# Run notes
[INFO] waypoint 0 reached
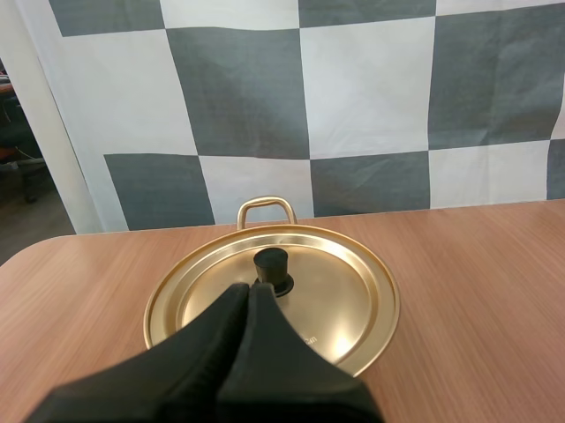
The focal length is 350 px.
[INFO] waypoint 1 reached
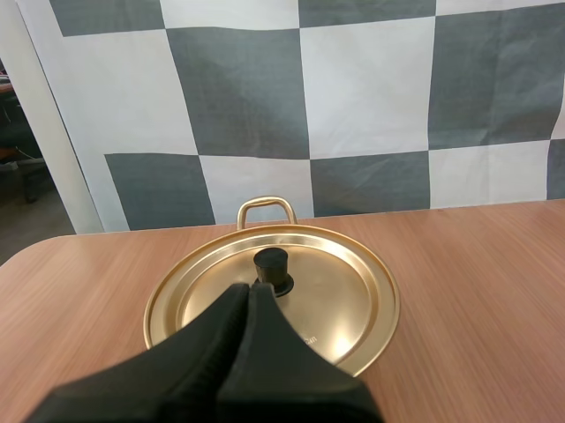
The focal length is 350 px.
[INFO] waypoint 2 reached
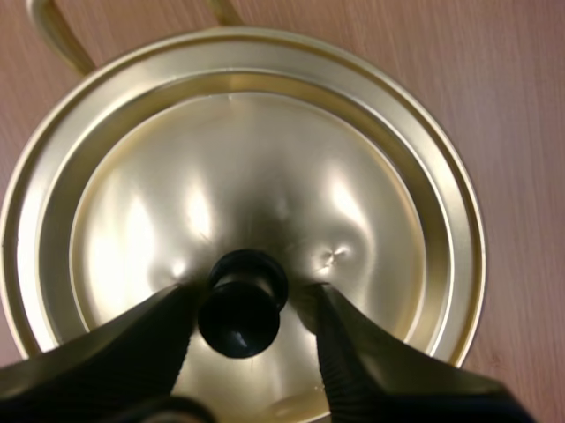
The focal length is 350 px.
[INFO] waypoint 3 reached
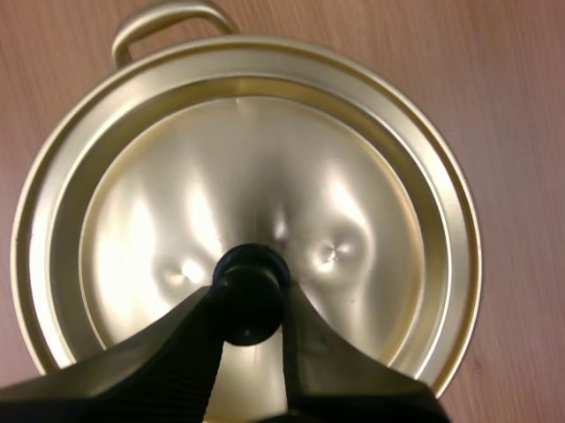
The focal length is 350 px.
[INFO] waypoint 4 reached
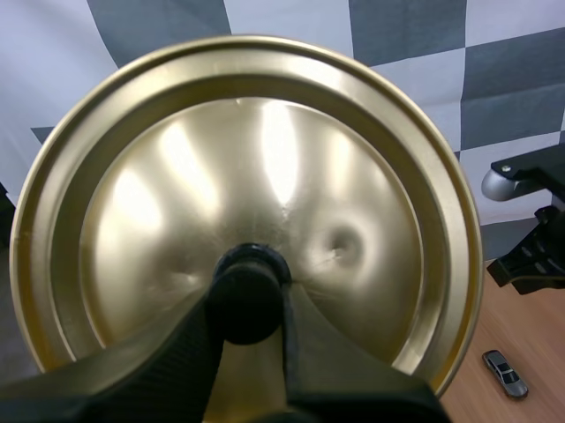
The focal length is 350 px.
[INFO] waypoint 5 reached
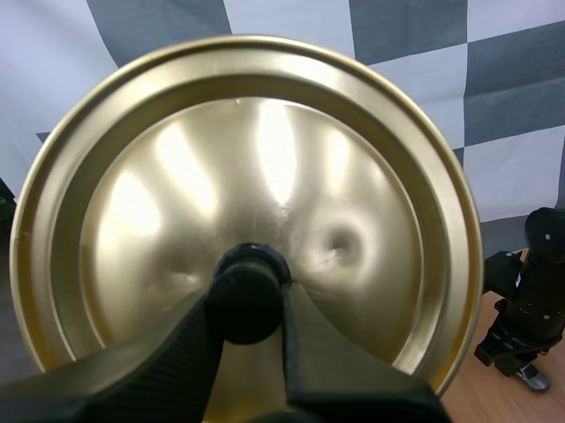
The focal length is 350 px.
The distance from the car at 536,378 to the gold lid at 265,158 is 51.6 cm.
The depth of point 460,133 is 53.9 cm.
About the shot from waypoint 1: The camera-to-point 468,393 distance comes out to 23.5 cm.
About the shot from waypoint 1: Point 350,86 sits 42.3 cm from the camera.
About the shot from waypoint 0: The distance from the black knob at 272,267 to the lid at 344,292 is 5.6 cm.
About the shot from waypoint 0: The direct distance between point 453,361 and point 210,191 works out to 37.3 cm.
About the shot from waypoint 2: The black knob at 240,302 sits 10.3 cm from the camera.
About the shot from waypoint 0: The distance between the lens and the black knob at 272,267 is 22.9 cm.
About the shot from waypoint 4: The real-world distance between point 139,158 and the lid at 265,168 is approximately 5.4 cm.
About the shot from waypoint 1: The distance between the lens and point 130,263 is 40.9 cm.
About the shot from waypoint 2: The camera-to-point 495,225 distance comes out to 18.2 cm.
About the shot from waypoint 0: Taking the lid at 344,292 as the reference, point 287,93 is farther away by 18.3 cm.
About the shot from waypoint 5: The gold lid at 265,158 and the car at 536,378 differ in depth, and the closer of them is the gold lid.
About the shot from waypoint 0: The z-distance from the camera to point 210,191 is 50.6 cm.
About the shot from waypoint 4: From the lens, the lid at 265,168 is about 14.4 cm away.
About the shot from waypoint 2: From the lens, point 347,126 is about 13.8 cm away.
